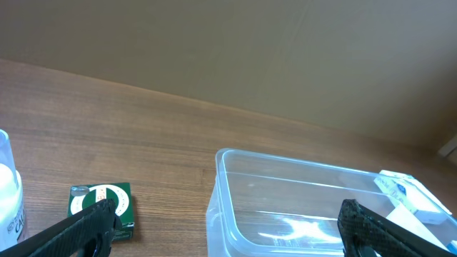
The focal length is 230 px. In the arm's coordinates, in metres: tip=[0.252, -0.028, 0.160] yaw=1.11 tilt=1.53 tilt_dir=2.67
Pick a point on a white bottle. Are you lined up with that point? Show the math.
White bottle: pixel (13, 232)
Spot straight below the gripper: below the image
Offset right in the image ≈ -0.120 m
Offset up in the image ≈ 0.034 m
Image right, in the arm's axes = (cos(yaw), sin(yaw)) = (cos(1.11), sin(1.11)) = (0.445, 0.896)
Image up, in the arm's axes = (-sin(yaw), cos(yaw)) = (-0.896, 0.445)
Move = offset right × image right + offset up × image up = -0.120 × (0.445, 0.896) + 0.034 × (-0.896, 0.445) = (-0.084, -0.092) m
Target = tip + move = (0.252, -0.028) + (-0.084, -0.092) = (0.168, -0.120) m
Distance to move = √((-0.084)² + (-0.092)²) = 0.125 m
Lined up (within 0.02 m)? 0.125 ≥ 0.02, so no
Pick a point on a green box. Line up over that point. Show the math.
Green box: pixel (86, 193)
Spot straight below the gripper: below the image
Offset right in the image ≈ -0.117 m
Offset up in the image ≈ 0.122 m
Image right, in the arm's axes = (cos(yaw), sin(yaw)) = (cos(1.11), sin(1.11)) = (0.445, 0.896)
Image up, in the arm's axes = (-sin(yaw), cos(yaw)) = (-0.896, 0.445)
Move = offset right × image right + offset up × image up = -0.117 × (0.445, 0.896) + 0.122 × (-0.896, 0.445) = (-0.161, -0.051) m
Target = tip + move = (0.252, -0.028) + (-0.161, -0.051) = (0.091, -0.079) m
Distance to move = √((-0.161)² + (-0.051)²) = 0.169 m
Lined up before moving (within 0.02 m)? 0.169 ≥ 0.02, so no
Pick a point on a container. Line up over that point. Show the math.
Container: pixel (278, 196)
Spot straight below the gripper: below the image
Offset right in the image ≈ 0.121 m
Offset up in the image ≈ 0.183 m
Image right, in the arm's axes = (cos(yaw), sin(yaw)) = (cos(1.11), sin(1.11)) = (0.445, 0.896)
Image up, in the arm's axes = (-sin(yaw), cos(yaw)) = (-0.896, 0.445)
Move = offset right × image right + offset up × image up = 0.121 × (0.445, 0.896) + 0.183 × (-0.896, 0.445) = (-0.110, 0.190) m
Target = tip + move = (0.252, -0.028) + (-0.110, 0.190) = (0.142, 0.162) m
Distance to move = √((-0.110)² + 0.190²) = 0.220 m
Lined up before moving (within 0.02 m)? 0.220 ≥ 0.02, so no
